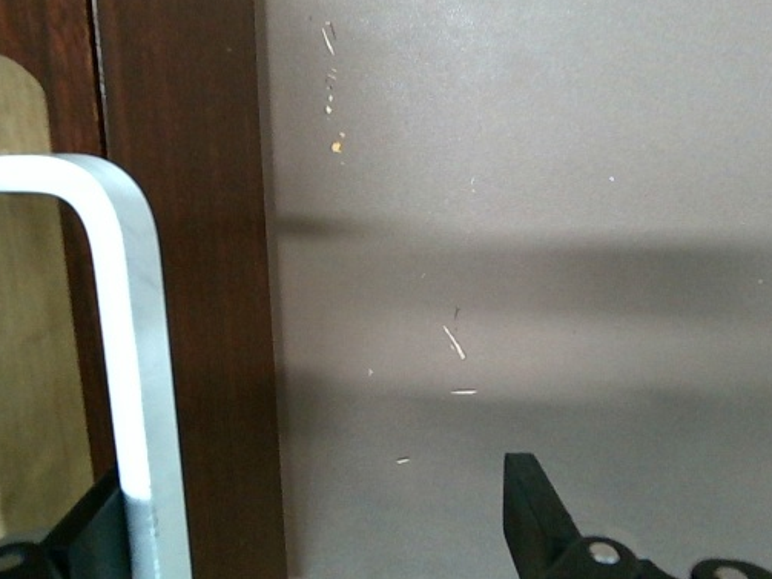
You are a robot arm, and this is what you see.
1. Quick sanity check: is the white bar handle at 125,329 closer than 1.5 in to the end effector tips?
no
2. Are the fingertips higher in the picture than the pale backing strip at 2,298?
No.
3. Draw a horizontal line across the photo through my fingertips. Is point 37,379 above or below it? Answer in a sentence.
Point 37,379 appears above the fingertips in the photo.
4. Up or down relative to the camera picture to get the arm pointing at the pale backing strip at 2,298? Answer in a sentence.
That's a move up.
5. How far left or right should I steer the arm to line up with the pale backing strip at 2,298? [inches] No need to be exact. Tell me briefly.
Probably 3 in left.
